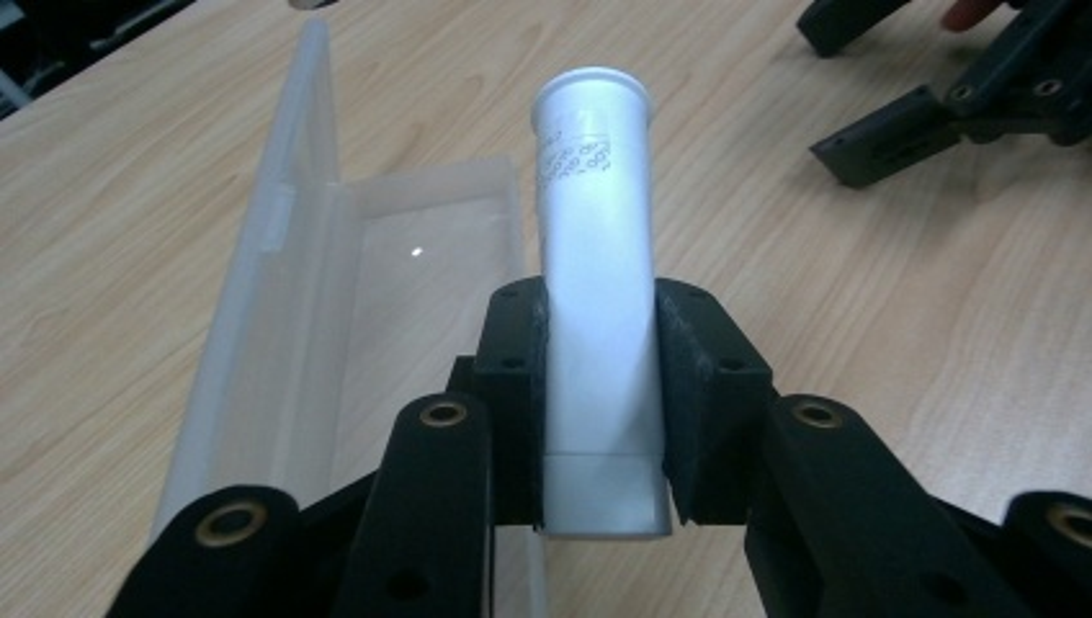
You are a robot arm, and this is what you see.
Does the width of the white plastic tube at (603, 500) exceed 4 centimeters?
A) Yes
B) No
B
